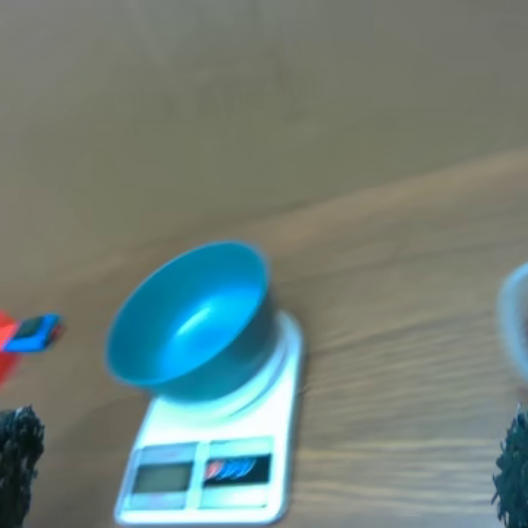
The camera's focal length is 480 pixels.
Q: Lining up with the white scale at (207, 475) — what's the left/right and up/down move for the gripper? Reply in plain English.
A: Aiming the tool tip at the white scale without moving forward requires 5.8 cm to the left and 25.3 cm down.
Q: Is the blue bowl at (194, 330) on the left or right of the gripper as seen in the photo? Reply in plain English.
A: With the gripper as reference, the blue bowl sits to the left.
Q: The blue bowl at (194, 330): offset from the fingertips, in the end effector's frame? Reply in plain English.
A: The hand-frame displacement from the fingertips to the blue bowl at (194, 330) is 8.9 cm to the left, 20.6 cm down and 35.7 cm forward.
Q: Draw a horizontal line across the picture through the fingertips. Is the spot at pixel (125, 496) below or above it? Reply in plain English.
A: The spot at pixel (125, 496) appears below the fingertips in the picture.
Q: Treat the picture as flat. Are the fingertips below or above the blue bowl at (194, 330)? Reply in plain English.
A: In the picture, the fingertips are below the blue bowl at (194, 330).
